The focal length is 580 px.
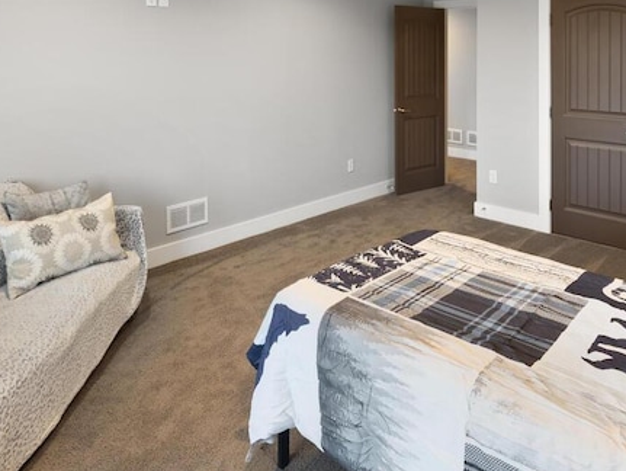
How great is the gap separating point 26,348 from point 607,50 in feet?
14.2

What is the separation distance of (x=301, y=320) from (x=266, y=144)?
3.22m

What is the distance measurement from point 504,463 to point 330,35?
471 cm

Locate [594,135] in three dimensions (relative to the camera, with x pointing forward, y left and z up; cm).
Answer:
(453, -227, 80)

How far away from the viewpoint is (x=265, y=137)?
197 inches

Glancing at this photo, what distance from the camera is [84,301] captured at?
2.76 metres

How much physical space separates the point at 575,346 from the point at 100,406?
2037mm

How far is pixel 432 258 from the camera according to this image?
250cm

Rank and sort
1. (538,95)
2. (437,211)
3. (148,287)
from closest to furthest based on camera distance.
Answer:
(148,287) → (538,95) → (437,211)

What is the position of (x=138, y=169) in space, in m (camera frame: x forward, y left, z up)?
(4.20, 1.25, 0.48)

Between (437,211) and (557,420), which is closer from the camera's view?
(557,420)

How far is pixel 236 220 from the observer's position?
4944 millimetres

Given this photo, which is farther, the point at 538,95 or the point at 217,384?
the point at 538,95

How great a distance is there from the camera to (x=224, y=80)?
15.2 ft

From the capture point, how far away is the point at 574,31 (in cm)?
449

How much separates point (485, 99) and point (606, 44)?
3.73 ft

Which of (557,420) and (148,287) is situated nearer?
(557,420)

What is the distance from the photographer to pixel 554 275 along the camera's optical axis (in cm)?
227

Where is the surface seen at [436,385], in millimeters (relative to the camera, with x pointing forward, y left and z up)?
(1621, -344, -416)

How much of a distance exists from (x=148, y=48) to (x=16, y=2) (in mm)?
890

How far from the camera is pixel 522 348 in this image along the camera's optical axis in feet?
5.83

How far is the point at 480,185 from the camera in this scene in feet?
17.7

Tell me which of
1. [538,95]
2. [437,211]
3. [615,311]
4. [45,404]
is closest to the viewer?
[615,311]
